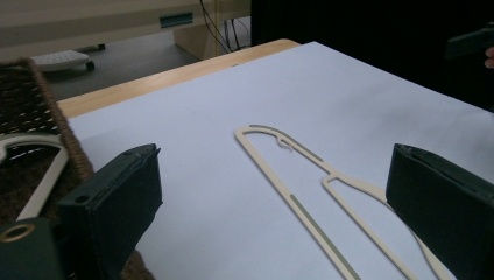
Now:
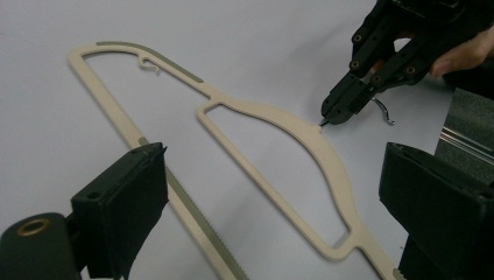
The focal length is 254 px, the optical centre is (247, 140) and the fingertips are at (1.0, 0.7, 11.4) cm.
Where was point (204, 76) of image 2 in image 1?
[322, 156]
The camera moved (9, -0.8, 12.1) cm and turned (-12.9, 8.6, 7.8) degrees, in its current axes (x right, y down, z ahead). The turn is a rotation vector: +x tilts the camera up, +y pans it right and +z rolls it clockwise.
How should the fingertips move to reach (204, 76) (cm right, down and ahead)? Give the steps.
In image 1: (322, 156)
Lens distortion: small
With the camera's turn undone = (322, 156) rotated by (12.9, -8.6, -7.8) degrees = (280, 91)
Parallax in x = 280 - 204 = 76 px
Pixels from centre = 280 - 247 = 33 px
Depth = (focal length * move right - pixels from centre * move ahead) / parallax = (254 * 9 - 33 * 12.1) / 76 = (2286 - 399.3) / 76 = 1886.7 / 76 = 24.8 cm
Right of the camera = (x - centre x) * depth / focal length = (204 - 247) * 24.8 / 254 = -4.2 cm
Down from the camera = (y - centre y) * depth / focal length = (76 - 140) * 24.8 / 254 = -6.2 cm
From the fingertips = (right, down, depth) - fingertips = (-4.2, -6.2, 24.8) - (1.0, 0.7, 11.4) = (-5.2, -6.9, 13.4) cm
Between the fingers? no
